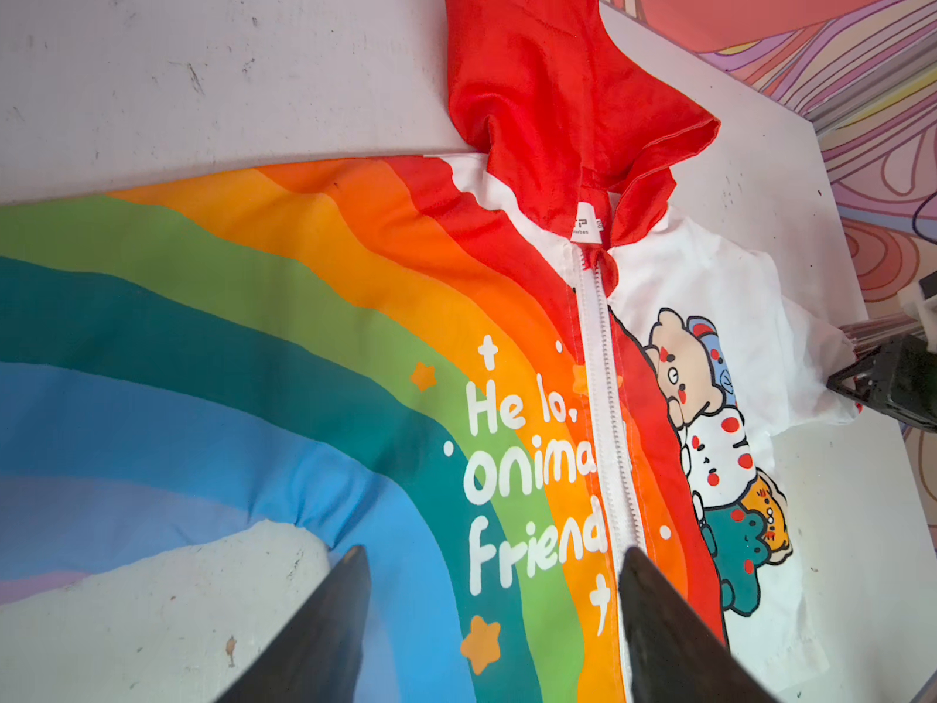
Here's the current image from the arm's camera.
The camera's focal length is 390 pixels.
Give the distance from the end effector fingertips to the zipper near x=611, y=443. Answer in a sentence. The zipper near x=611, y=443 is 20.5 cm away.
